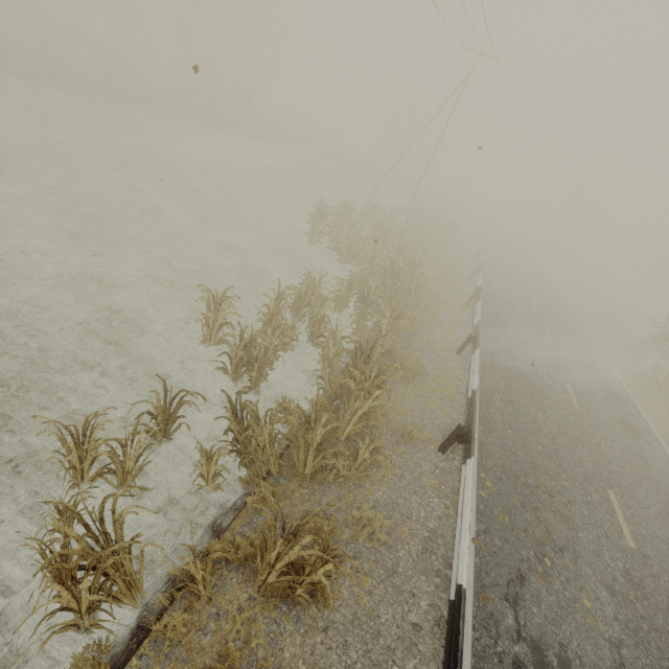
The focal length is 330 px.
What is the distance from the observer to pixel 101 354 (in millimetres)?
7148

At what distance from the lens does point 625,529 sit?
24.7 ft

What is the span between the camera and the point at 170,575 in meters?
4.52

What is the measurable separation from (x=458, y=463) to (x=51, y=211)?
14006 millimetres

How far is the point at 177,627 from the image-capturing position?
3760mm

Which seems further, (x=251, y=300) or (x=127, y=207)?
(x=127, y=207)

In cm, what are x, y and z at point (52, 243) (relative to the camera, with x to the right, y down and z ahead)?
(-799, -260, 949)

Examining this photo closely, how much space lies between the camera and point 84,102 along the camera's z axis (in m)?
20.9

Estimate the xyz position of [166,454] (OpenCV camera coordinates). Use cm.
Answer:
(-300, 214, 598)

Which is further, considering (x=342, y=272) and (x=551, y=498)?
(x=342, y=272)

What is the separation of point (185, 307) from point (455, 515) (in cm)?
833

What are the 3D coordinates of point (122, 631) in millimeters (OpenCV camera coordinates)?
(-2515, 3534, 3975)

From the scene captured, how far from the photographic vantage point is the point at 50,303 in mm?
7742

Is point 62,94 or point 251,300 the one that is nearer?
point 251,300

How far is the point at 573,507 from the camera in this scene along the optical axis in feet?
24.6

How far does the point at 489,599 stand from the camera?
17.3 feet

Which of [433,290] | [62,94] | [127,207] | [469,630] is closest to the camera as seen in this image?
[469,630]

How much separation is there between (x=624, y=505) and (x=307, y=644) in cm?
847

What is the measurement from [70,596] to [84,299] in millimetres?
6928

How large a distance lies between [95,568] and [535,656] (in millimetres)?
6046

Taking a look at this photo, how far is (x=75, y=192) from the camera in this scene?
12148mm

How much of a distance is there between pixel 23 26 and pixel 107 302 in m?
30.7

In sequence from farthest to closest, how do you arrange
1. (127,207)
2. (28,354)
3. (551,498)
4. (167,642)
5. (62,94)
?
(62,94) → (127,207) → (551,498) → (28,354) → (167,642)
